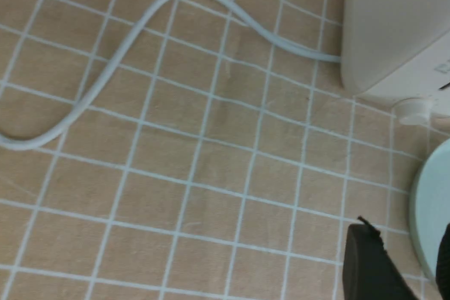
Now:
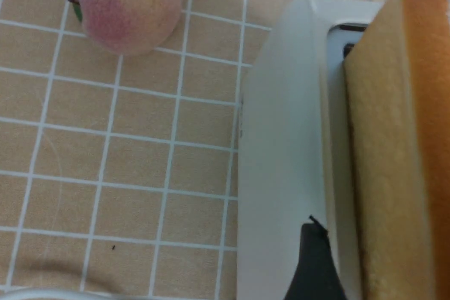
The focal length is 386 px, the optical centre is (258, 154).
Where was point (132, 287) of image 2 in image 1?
[266, 23]
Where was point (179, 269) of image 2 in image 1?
[295, 23]
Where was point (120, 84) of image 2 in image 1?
out of view
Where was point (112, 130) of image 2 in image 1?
out of view
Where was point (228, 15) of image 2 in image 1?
out of view
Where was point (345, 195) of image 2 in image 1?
out of view
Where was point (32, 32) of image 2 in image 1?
out of view
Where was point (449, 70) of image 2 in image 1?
out of view
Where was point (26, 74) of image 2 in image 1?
out of view
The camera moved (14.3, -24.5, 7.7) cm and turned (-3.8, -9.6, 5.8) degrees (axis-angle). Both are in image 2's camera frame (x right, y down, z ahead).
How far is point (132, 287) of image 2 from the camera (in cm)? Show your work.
Match in image 1: (266, 23)
Lens distortion: small
Without the rotation = (266, 23) rotated by (3.8, 9.6, -5.8) degrees = (317, -12)
Parallax in y = -12 - 287 = -299 px
Pixels from centre = -12 - 154 = -166 px
Depth = (focal length · move down - pixels from centre · move ahead) / parallax = (386 · (-24.5) - (-166) · 7.7) / (-299) = (-9457 - (-1278.2)) / (-299) = -8178.8 / (-299) = 27.4 cm
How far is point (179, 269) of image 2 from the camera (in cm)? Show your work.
Match in image 1: (295, 23)
Lens distortion: small
Without the rotation = (295, 23) rotated by (3.8, 9.6, -5.8) degrees = (348, -17)
Parallax in y = -17 - 269 = -286 px
Pixels from centre = -17 - 154 = -171 px
Depth = (focal length · move down - pixels from centre · move ahead) / parallax = (386 · (-24.5) - (-171) · 7.7) / (-286) = (-9457 - (-1316.7)) / (-286) = -8140.3 / (-286) = 28.5 cm
